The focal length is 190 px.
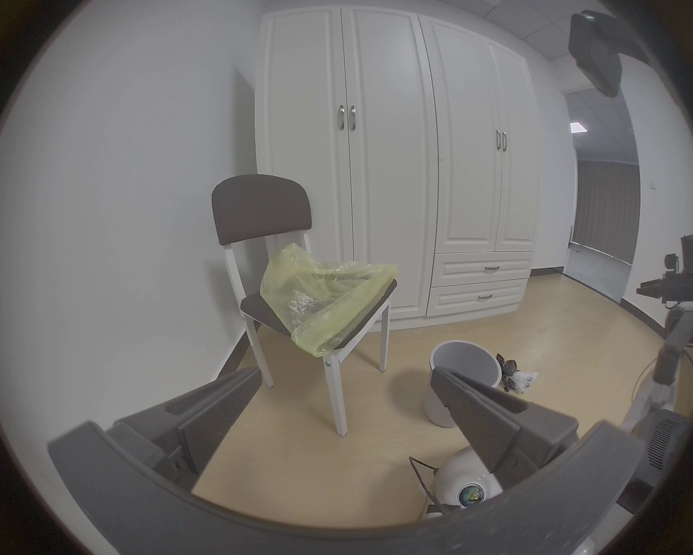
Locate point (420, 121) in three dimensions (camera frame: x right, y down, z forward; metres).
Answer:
(0.322, -0.682, 0.632)

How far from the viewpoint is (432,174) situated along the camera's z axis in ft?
2.375

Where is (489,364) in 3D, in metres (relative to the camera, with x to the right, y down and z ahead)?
(0.464, 0.278, 0.482)

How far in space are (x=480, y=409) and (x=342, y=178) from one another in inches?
32.19

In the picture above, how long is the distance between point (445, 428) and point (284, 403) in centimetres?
59.4

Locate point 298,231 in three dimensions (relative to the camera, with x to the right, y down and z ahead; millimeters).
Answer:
(-203, -197, 767)

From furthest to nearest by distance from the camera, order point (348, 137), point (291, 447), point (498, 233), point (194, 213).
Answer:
1. point (498, 233)
2. point (348, 137)
3. point (194, 213)
4. point (291, 447)

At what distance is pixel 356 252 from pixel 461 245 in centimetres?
53.7

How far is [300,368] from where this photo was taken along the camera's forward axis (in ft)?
2.622

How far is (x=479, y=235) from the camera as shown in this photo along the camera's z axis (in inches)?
32.97

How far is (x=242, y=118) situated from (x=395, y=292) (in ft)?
4.345

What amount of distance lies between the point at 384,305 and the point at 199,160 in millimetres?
910

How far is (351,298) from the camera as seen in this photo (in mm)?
430

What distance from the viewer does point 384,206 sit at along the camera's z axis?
774 mm

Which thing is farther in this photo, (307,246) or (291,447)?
(307,246)

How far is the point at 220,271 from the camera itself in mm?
750

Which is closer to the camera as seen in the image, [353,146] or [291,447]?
[291,447]

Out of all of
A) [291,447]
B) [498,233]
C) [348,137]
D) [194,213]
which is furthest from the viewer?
[498,233]

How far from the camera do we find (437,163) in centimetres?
70.5

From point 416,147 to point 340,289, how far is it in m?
0.702

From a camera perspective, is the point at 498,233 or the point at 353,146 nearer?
the point at 353,146

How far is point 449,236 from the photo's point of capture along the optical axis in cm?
83.5

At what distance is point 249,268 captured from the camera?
1011 mm
